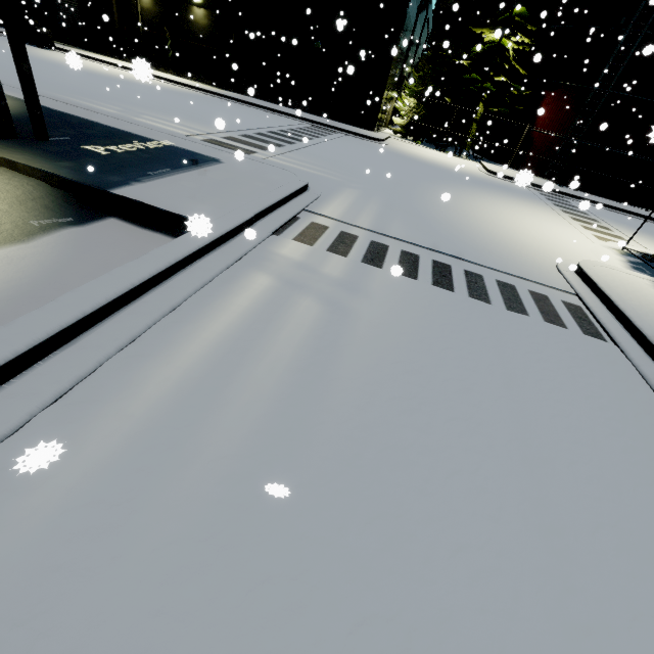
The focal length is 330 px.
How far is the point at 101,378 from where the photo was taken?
2936 millimetres

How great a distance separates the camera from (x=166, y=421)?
2.75m

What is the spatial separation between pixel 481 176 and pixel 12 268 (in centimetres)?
2283

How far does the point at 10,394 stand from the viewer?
2.57 metres

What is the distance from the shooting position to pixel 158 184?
6363mm

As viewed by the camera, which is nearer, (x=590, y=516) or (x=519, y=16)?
(x=590, y=516)

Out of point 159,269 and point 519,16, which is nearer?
point 159,269

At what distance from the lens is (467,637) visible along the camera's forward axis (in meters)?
2.04

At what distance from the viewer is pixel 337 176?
1159 centimetres

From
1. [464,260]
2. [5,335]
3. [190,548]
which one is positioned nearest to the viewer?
[190,548]

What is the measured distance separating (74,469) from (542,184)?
27.2 m

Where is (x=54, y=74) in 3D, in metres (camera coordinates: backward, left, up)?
(-15.85, 13.20, 12.26)

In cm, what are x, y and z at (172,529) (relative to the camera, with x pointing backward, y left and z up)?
(-215, 102, -133)

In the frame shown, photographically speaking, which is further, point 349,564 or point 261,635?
point 349,564

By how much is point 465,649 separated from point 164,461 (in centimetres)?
234

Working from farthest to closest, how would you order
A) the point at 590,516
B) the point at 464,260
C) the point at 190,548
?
1. the point at 464,260
2. the point at 590,516
3. the point at 190,548

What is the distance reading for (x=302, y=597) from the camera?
202 cm

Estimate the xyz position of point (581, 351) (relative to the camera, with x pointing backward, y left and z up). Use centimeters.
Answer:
(-532, -415, -39)

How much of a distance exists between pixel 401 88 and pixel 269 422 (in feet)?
145

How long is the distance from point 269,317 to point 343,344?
102 cm

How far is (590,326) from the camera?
20.3 ft

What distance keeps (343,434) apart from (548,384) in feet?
10.1

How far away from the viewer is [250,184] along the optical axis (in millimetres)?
7668
